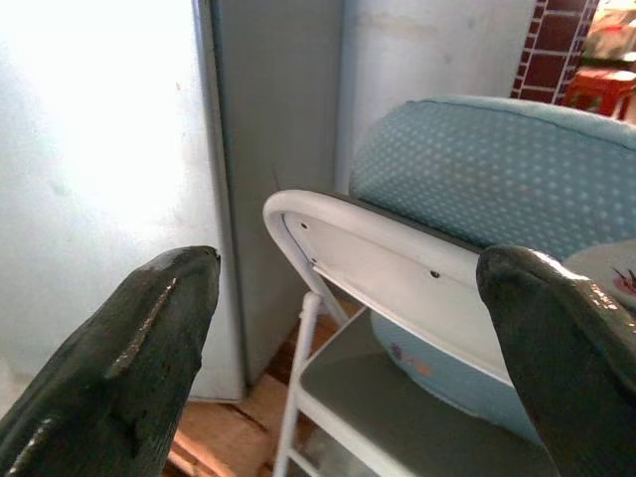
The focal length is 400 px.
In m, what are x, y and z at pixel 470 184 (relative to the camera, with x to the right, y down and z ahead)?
(0.103, -0.033, 0.272)

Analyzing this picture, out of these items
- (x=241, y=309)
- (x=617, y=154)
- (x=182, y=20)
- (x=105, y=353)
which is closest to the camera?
(x=105, y=353)

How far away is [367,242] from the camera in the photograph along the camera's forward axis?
14.12 inches

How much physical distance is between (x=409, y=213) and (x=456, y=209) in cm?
4.0

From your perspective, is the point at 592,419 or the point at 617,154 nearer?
the point at 592,419

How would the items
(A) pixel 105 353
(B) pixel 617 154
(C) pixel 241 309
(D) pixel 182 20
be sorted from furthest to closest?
1. (C) pixel 241 309
2. (D) pixel 182 20
3. (B) pixel 617 154
4. (A) pixel 105 353

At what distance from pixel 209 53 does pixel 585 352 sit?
49.0 centimetres

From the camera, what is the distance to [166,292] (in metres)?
0.072

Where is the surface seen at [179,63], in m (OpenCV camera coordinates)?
(-0.162, -0.198, 0.465)

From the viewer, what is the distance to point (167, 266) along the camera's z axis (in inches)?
3.11

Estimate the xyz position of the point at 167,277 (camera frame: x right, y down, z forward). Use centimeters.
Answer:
(-2.8, 0.8, 7.5)

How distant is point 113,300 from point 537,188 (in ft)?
0.812

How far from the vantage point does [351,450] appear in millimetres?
555

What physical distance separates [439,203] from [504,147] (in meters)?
0.058

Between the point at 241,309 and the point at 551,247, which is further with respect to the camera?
the point at 241,309

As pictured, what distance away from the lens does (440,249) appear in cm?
29.3

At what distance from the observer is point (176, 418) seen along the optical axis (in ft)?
0.253

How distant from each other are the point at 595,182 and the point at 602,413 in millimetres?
212

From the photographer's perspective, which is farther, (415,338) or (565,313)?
(415,338)

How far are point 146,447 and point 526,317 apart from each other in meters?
0.075

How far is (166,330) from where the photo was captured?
0.228 ft

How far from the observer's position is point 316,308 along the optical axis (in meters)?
0.551

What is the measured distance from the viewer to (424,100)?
0.299 metres
